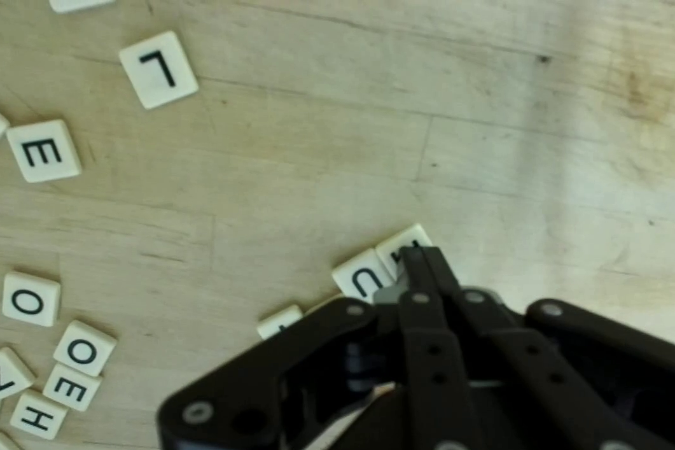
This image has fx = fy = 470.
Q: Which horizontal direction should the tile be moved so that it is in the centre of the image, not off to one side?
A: right
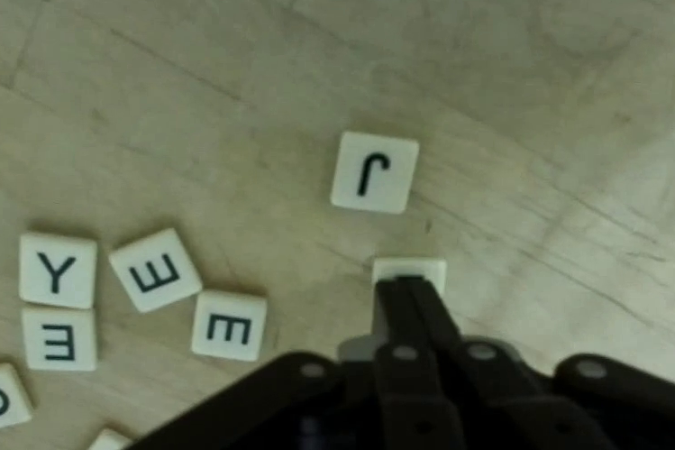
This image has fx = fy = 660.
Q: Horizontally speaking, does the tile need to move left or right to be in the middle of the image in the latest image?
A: right
